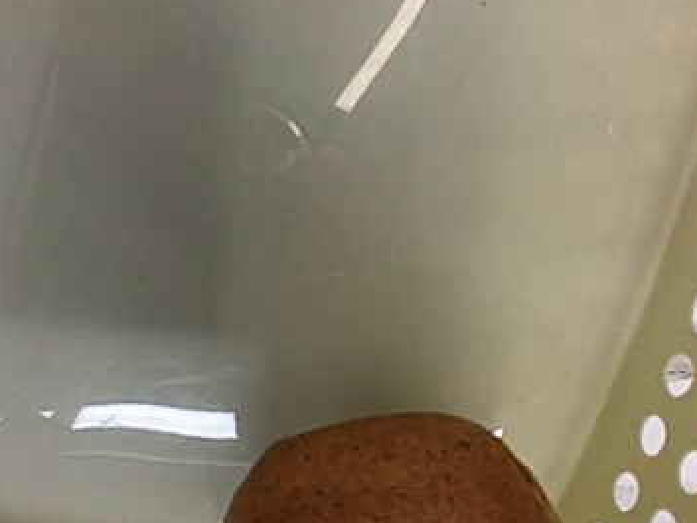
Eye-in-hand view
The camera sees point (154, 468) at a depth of 6 inches.
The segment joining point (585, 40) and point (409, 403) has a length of 3 inches.
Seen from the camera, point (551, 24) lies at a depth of 5 inches.
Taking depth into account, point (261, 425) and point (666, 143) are 4 inches apart.
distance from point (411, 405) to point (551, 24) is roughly 3 inches
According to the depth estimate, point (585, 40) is 5 inches from the camera.
